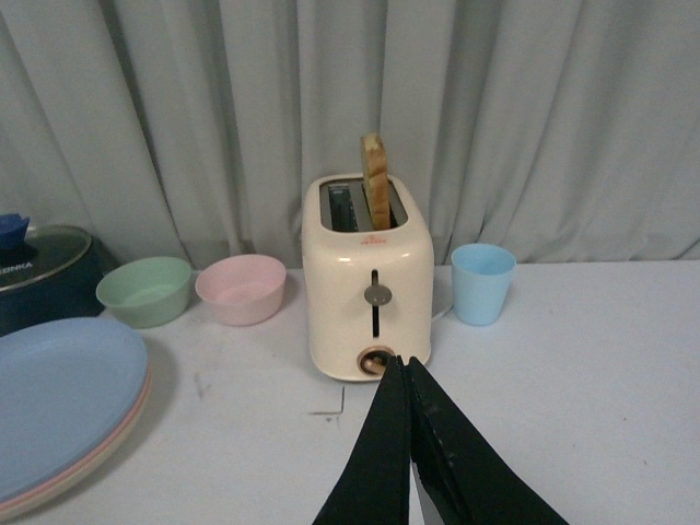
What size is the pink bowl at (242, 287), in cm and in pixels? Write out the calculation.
Actual span: about 11.7 cm
Edges: (196, 290), (283, 290)
Span in the image = 283 - 196 = 87 px
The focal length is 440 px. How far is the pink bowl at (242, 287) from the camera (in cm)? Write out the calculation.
Distance from the camera = focal length * actual span / span in the image = 440 * 11.7 / 87 = 59.2 cm
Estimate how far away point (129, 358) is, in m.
0.48
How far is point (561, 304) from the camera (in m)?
0.58
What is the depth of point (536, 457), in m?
0.39
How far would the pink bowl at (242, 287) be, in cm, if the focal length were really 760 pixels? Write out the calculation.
Distance from the camera = focal length * actual span / span in the image = 760 * 11.7 / 87 = 102.2 cm
